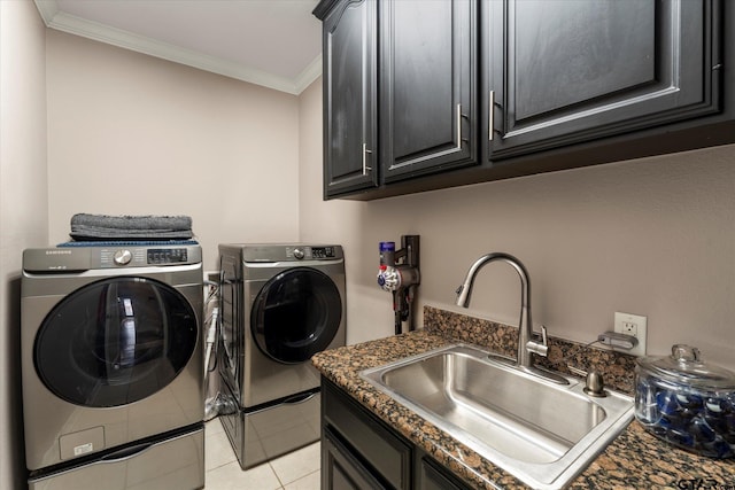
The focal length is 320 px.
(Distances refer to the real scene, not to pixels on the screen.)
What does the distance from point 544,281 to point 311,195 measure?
1.91 metres

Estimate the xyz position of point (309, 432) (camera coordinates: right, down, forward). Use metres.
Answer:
(-0.37, 1.20, 2.03)

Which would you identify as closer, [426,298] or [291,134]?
[426,298]

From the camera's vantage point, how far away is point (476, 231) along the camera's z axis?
134 centimetres

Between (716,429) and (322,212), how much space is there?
219 cm

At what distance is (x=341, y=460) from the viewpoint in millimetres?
1078

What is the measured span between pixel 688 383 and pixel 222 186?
263 centimetres

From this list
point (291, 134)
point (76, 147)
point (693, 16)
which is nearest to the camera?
point (693, 16)

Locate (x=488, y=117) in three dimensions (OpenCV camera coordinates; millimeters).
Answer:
(352, -370, 916)

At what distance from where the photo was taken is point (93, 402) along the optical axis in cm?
139

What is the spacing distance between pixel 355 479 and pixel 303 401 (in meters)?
1.08

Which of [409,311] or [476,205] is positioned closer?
[476,205]

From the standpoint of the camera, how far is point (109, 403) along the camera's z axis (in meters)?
1.42

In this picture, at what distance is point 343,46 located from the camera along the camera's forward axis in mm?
1495

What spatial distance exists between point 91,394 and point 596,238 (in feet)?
6.84

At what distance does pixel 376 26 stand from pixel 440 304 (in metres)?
1.24

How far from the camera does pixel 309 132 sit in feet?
8.55

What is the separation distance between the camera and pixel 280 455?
1936 mm

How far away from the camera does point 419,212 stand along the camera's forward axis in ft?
5.25

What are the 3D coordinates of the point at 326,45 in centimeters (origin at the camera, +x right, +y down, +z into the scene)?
(-21, -104, 164)

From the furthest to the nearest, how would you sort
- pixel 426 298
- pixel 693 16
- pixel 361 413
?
1. pixel 426 298
2. pixel 361 413
3. pixel 693 16

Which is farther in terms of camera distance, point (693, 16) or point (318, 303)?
point (318, 303)

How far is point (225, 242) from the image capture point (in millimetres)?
2449
